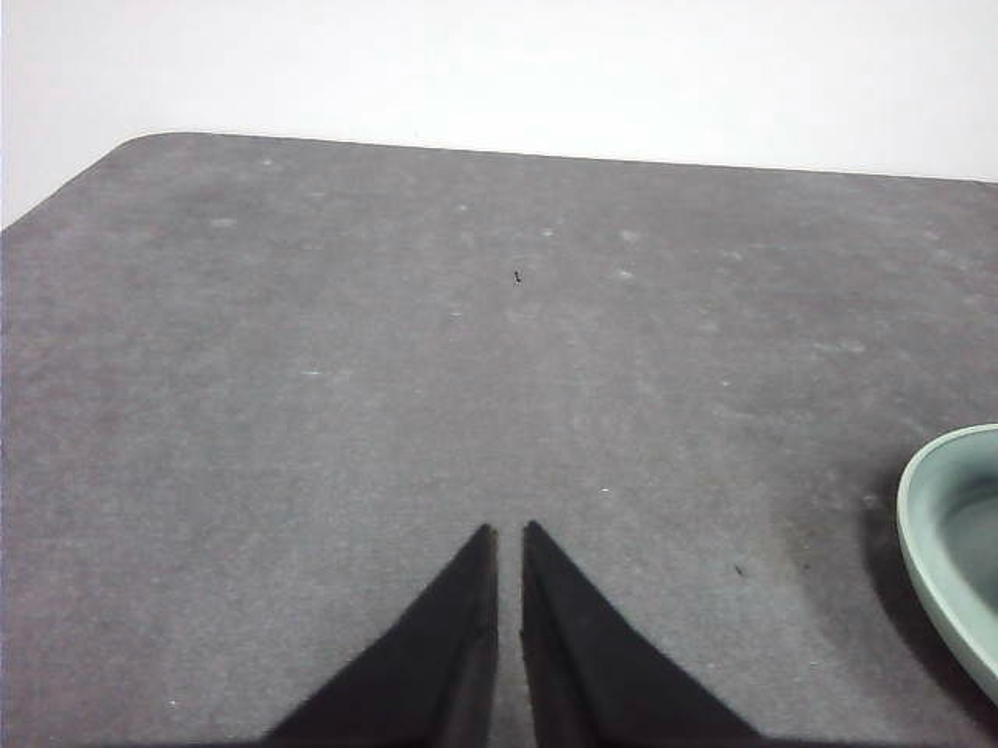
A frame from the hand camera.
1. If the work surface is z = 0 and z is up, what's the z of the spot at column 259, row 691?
0.000 m
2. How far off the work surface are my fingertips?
0.115 m
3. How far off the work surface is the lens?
0.208 m
